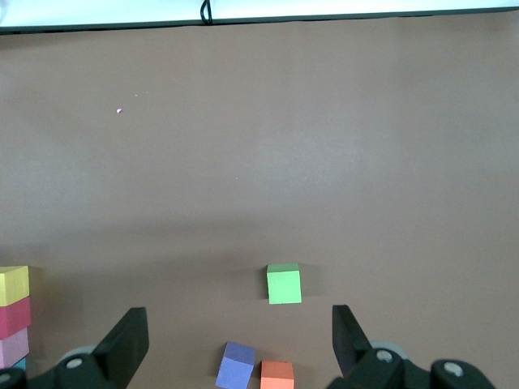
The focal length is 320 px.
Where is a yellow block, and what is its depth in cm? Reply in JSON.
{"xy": [13, 275], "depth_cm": 59.4}
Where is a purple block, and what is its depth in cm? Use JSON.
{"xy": [237, 366], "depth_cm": 58.2}
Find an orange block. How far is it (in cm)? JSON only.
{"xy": [276, 373], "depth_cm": 60.4}
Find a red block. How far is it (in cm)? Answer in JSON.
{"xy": [15, 315], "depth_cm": 59.6}
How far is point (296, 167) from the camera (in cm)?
62.6
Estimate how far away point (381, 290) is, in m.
0.631
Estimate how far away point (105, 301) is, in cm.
63.7
